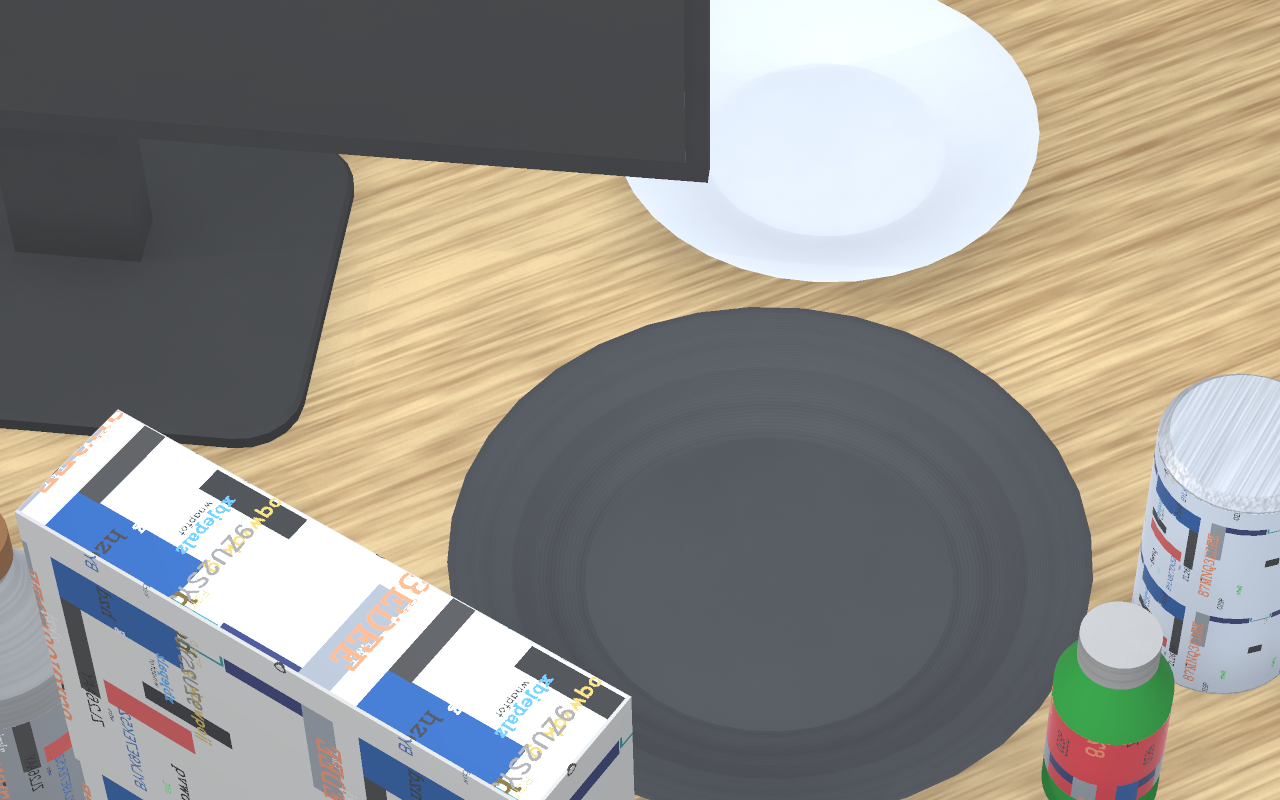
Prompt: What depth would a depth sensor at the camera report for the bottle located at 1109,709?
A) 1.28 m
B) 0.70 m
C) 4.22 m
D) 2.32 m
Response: A

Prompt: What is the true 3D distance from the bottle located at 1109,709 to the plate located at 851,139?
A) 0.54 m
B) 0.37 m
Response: B

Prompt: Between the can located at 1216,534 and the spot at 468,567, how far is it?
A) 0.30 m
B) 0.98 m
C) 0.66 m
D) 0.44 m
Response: A

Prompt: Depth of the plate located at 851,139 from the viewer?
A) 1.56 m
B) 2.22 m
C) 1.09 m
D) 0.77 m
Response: A

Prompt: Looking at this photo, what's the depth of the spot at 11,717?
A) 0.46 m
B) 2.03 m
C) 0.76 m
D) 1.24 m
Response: D

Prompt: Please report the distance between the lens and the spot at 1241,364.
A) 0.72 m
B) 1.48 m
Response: B

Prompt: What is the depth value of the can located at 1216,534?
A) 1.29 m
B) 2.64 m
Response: A

